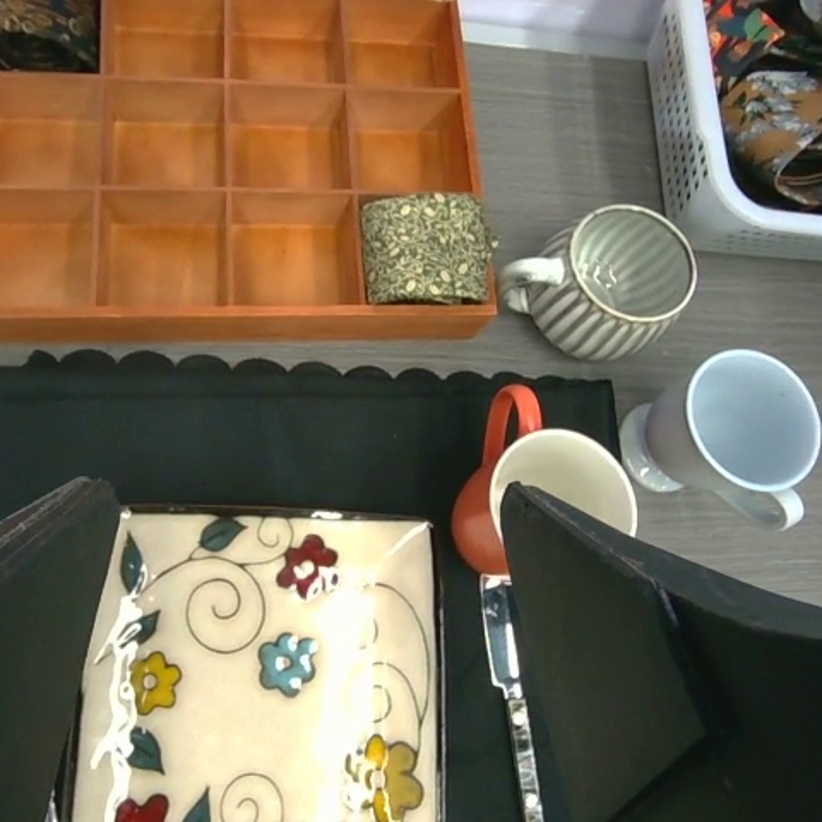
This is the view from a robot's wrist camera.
Query: Report the point-to-point distance between the fabric at pixel column 428, row 244 and the basket at pixel column 706, row 204.
Result: 208 millimetres.
Query: Would you mind estimating how wide the fabric at pixel column 428, row 244 is?
Result: 84 millimetres.
